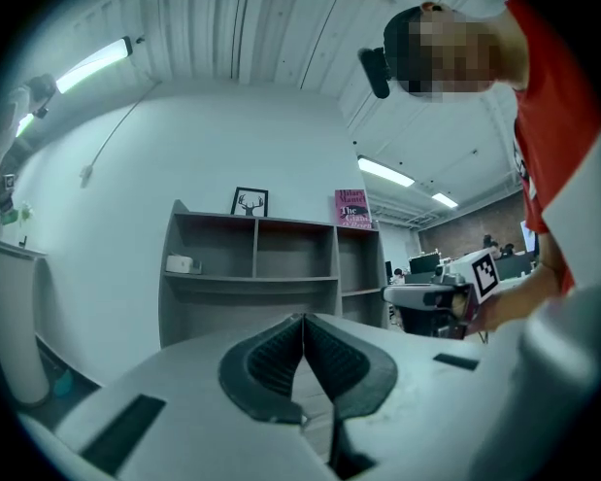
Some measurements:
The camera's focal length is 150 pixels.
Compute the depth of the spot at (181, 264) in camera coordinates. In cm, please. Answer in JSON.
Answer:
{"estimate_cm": 39.5}
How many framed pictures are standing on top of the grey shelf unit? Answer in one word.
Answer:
One
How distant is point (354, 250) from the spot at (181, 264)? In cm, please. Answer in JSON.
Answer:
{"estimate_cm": 75.9}
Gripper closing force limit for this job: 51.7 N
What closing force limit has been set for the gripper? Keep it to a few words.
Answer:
51.7 N
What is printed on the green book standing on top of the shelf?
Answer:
The book is pink, not green; its title includes "The".
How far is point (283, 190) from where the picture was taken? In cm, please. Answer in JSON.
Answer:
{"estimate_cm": 72.0}
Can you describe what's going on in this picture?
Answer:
A fisheye view over black gripper fingers shows a grey shelf unit against a white wall, with a person in a red top on the right holding a device with a black-and-white square marker in an office-like room.
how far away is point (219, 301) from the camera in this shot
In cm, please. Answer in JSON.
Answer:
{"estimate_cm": 50.2}
